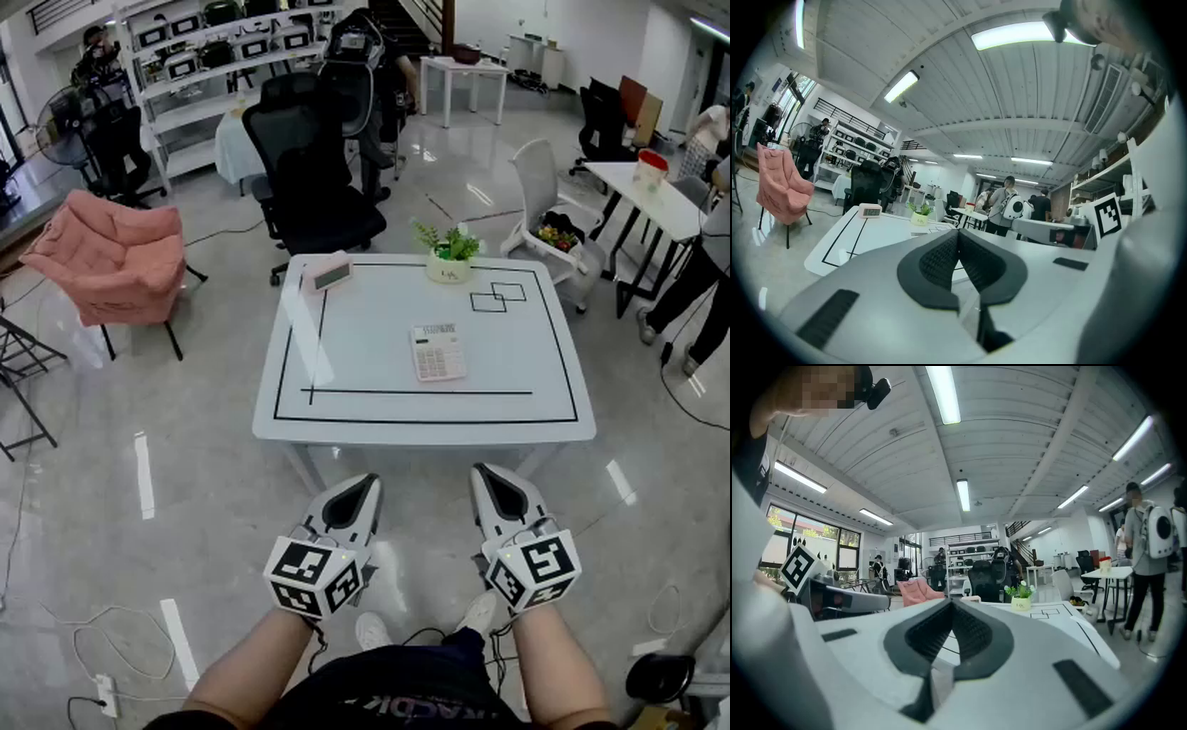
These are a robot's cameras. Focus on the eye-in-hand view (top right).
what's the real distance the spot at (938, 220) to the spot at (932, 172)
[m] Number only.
3.84

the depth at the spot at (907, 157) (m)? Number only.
5.47

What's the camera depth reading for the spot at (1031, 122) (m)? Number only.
1.80

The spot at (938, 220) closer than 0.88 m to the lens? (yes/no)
no

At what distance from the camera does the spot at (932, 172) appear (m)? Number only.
5.10

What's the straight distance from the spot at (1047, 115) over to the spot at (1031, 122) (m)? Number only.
0.36

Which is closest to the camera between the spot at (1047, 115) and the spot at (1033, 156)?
spot at (1047, 115)

